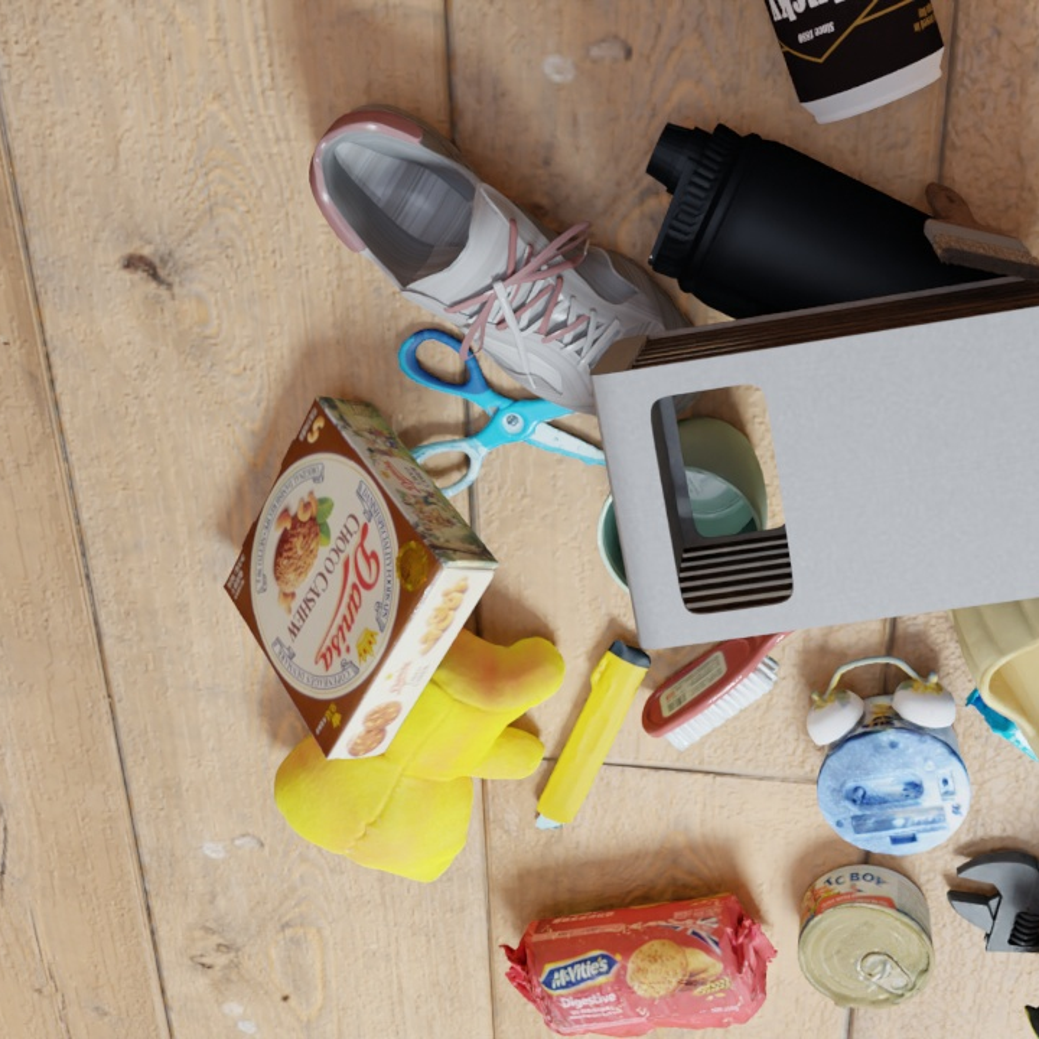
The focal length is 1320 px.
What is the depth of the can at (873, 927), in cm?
84.4
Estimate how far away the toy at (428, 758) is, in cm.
80.3
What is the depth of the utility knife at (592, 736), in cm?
82.6
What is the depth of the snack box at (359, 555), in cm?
73.7
